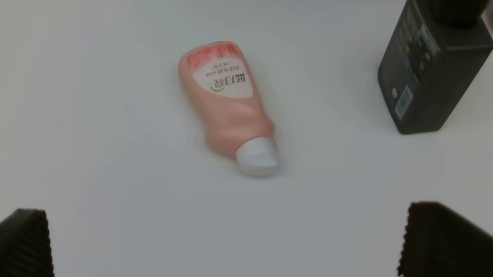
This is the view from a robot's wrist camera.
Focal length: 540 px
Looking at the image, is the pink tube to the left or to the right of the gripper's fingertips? right
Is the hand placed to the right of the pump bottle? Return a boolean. false
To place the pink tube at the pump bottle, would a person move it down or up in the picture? up
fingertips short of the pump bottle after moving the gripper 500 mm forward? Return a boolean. false
